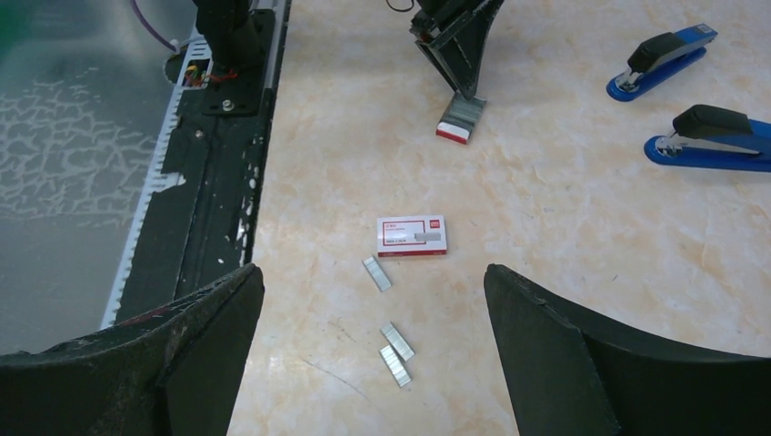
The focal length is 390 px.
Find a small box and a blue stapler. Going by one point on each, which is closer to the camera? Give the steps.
Small box: pixel (410, 235), depth ≈ 39.5 cm
Blue stapler: pixel (670, 50), depth ≈ 43.5 cm
Comparison: 39.5 < 43.5
Closer to the camera: small box
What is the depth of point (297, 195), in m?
0.435
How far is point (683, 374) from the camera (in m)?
0.053
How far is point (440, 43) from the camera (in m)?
0.396
